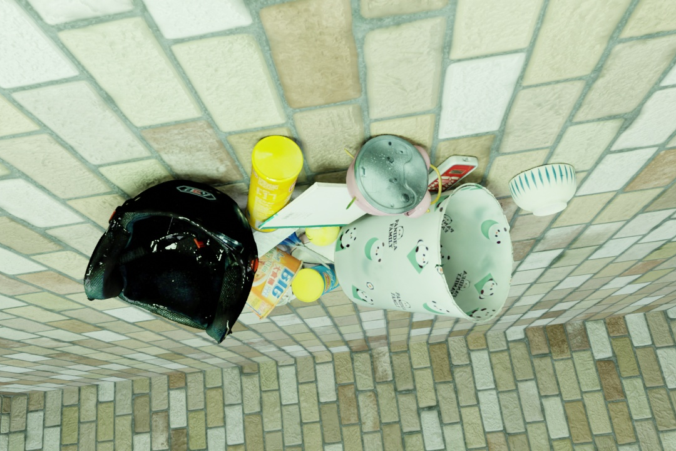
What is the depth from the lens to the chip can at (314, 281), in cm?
130.8
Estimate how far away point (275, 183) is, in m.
0.847
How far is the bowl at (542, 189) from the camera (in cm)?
104.1
